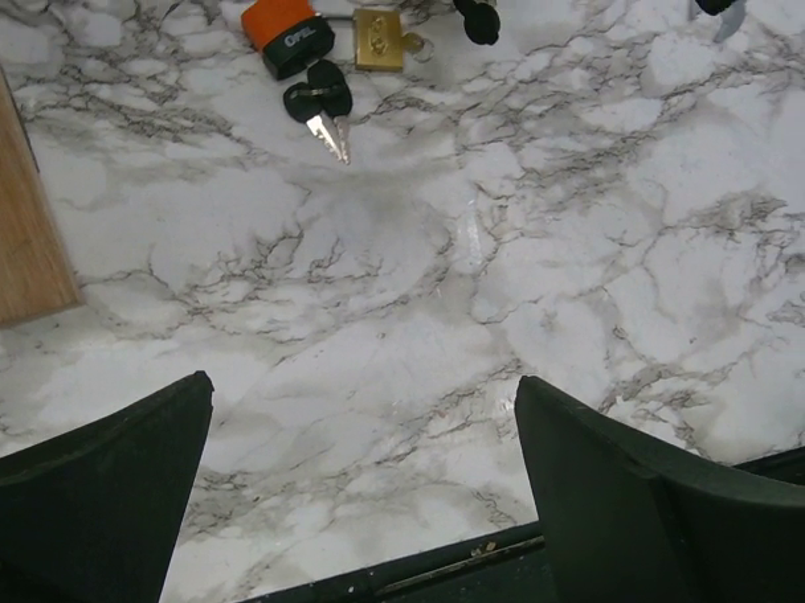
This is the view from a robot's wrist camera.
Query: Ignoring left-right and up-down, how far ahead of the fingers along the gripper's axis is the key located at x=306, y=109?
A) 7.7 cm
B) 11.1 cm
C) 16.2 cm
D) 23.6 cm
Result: D)
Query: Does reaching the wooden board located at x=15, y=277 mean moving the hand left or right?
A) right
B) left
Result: B)
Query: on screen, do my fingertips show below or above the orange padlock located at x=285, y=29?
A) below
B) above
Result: A)
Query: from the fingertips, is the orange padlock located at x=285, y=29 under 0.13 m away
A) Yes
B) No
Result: B)
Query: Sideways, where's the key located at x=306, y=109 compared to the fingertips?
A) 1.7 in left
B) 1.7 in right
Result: A)
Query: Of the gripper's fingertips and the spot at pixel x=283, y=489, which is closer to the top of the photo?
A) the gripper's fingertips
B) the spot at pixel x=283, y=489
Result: A)
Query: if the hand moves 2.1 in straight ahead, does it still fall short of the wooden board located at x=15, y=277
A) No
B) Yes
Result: B)
